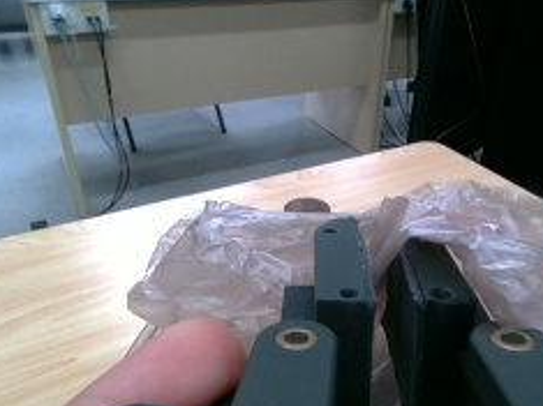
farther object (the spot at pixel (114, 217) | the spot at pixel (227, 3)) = spot at pixel (227, 3)
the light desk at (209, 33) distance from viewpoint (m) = 1.60
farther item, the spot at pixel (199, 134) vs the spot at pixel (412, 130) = spot at pixel (199, 134)
